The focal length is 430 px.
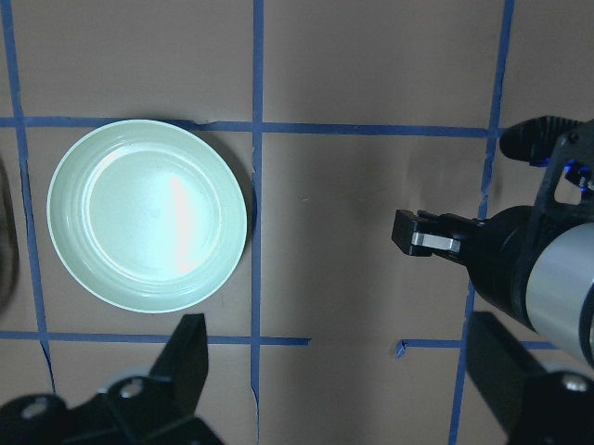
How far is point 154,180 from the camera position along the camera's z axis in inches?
17.23

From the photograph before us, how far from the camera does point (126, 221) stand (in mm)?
446

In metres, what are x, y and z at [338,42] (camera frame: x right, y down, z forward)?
(0.032, -0.169, 0.412)

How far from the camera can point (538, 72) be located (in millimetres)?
421

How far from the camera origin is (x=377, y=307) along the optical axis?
48.0 centimetres

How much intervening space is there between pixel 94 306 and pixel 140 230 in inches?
4.19

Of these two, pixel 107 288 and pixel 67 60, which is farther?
pixel 107 288

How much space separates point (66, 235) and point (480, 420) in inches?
19.96

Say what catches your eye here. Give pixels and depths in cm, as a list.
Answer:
- plate (102,213): 44.3 cm

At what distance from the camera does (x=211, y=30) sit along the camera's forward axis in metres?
0.409

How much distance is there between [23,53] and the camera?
41.2 cm

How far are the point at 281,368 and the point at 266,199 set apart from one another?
197 millimetres

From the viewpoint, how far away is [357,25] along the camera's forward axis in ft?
1.338

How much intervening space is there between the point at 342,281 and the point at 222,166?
17.6cm

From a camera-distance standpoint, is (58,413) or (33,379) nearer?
(58,413)

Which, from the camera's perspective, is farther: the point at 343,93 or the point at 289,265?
the point at 289,265

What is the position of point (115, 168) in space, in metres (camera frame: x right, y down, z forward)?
(-0.188, -0.052, 0.433)

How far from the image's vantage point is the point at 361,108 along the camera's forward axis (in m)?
0.427
